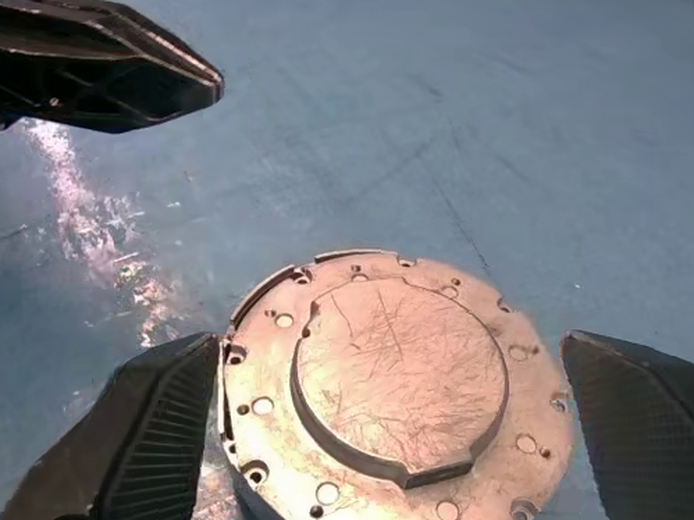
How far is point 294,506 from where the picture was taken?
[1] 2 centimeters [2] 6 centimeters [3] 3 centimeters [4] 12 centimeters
[4]
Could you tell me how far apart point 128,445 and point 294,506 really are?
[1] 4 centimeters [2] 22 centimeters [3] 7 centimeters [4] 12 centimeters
[3]
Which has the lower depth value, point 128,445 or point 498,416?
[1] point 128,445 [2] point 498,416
[1]
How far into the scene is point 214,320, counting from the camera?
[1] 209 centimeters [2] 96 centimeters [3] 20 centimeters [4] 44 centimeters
[3]
